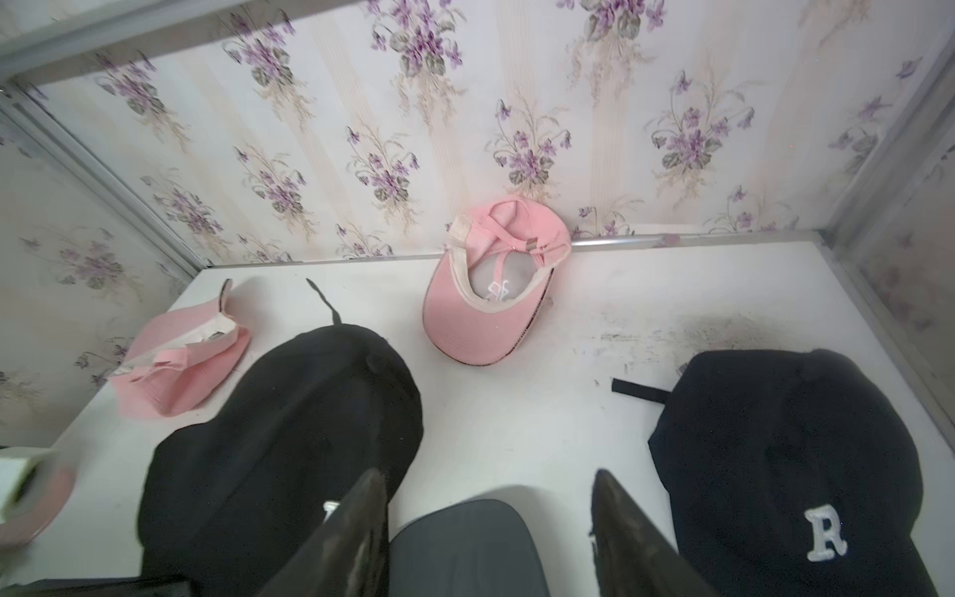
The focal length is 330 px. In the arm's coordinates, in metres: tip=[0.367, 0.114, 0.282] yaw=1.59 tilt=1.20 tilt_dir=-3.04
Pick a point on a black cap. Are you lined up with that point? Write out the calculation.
Black cap: pixel (784, 452)
Spot straight below the gripper: (543, 573)
Gap right in the picture ≈ 0.183 m
Gap up in the picture ≈ 0.057 m
Picture right, in the arm's axes = (cos(yaw), sin(yaw)) = (cos(1.59), sin(1.59)) = (-0.019, 1.000)
Picture up, in the arm's axes = (-sin(yaw), cos(yaw)) = (-1.000, -0.019)
Move = gap right × picture right + gap up × picture up = 0.183 × (-0.019, 1.000) + 0.057 × (-1.000, -0.019) = (-0.060, 0.182) m
Target = tip + move = (0.367, 0.114) + (-0.060, 0.182) = (0.307, 0.296) m
Length of the move = √((-0.060)² + 0.182²) = 0.192 m
Lined up (within 0.02 m)? 0.192 ≥ 0.02, so no
